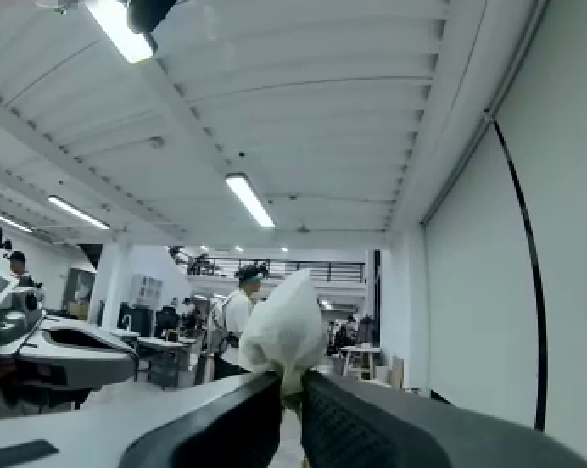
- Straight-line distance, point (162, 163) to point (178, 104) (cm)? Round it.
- Somewhere around 107cm.
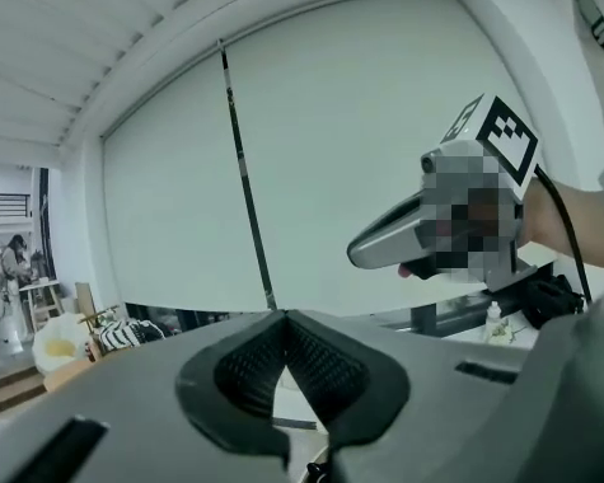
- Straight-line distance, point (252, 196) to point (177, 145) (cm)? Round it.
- Somewhere around 74cm.
